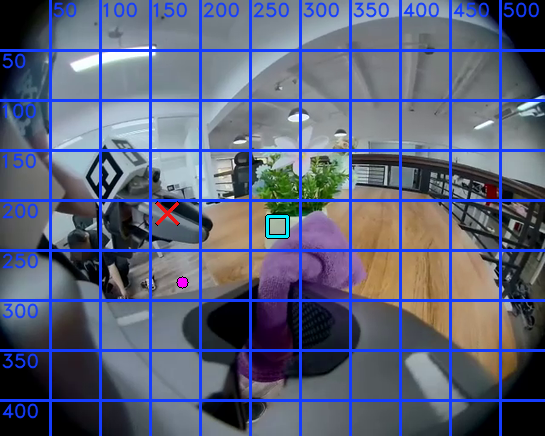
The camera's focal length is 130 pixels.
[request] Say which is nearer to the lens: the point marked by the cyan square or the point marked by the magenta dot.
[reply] point marked by the cyan square
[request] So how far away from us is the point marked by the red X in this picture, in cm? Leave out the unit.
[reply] 12.1
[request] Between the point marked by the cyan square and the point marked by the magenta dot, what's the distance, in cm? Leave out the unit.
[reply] 143.1
